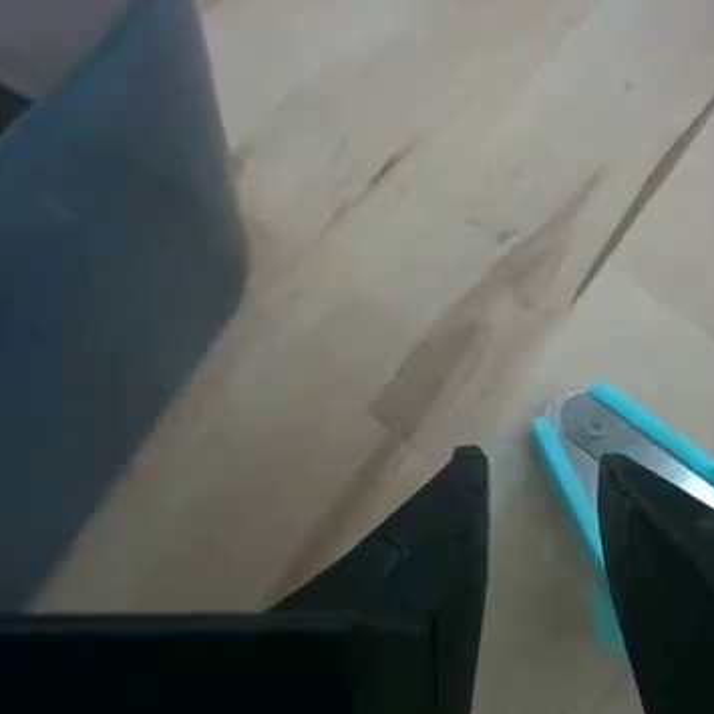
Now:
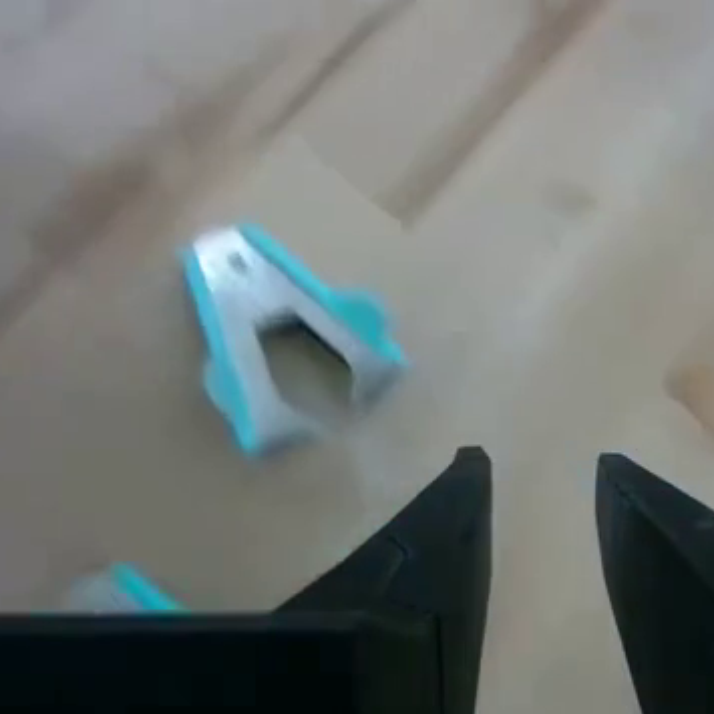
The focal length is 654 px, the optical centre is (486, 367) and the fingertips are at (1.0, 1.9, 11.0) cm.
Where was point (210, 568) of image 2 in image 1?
out of view
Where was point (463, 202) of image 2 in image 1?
out of view
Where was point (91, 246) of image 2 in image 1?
[432, 414]
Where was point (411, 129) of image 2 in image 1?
out of view
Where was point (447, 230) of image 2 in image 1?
out of view
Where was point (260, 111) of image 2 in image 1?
[583, 251]
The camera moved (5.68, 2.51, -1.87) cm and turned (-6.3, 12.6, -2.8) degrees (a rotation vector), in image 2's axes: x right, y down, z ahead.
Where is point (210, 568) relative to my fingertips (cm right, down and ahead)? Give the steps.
In image 1: out of view, so can't triangulate
Depth ≈ 16.9 cm
Right of the camera = (x - centre x) · depth / focal length = (210 - 486) · 16.9 / 654 = -7.1 cm
Down from the camera = (y - centre y) · depth / focal length = (568 - 367) · 16.9 / 654 = 5.2 cm
Offset = (right, down, depth) - fingertips = (-7.1, 5.2, 16.9) - (1.0, 1.9, 11.0) = (-8.1, 3.3, 5.9) cm
Between the fingers? no
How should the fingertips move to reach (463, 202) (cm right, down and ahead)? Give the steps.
In image 1: out of view, so can't triangulate
Depth ≈ 21.3 cm
Right of the camera = (x - centre x) · depth / focal length = (463 - 486) · 21.3 / 654 = -0.7 cm
Down from the camera = (y - centre y) · depth / focal length = (202 - 367) · 21.3 / 654 = -5.4 cm
Offset = (right, down, depth) - fingertips = (-0.7, -5.4, 21.3) - (1.0, 1.9, 11.0) = (-1.7, -7.3, 10.3) cm
Between the fingers? no
